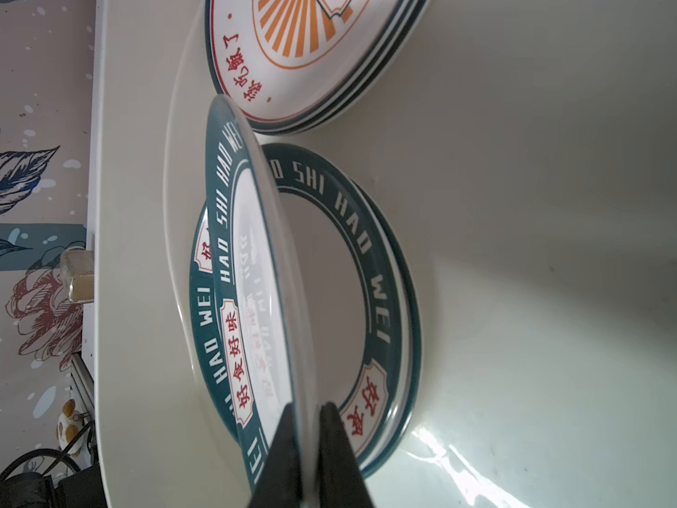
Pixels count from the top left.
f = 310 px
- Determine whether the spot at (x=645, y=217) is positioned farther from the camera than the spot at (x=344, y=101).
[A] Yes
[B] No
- B
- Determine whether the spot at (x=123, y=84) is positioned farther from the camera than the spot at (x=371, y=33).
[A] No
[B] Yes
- B
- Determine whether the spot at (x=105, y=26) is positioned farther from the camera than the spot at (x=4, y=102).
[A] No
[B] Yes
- A
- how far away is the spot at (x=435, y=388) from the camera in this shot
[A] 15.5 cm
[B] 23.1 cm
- A
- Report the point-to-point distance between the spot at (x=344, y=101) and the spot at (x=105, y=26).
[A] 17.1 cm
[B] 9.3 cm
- A
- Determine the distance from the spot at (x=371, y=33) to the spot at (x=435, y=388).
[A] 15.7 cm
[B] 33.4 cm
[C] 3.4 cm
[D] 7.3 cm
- A
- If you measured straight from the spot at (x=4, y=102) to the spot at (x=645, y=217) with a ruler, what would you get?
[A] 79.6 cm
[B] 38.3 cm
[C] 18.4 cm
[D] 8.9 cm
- A
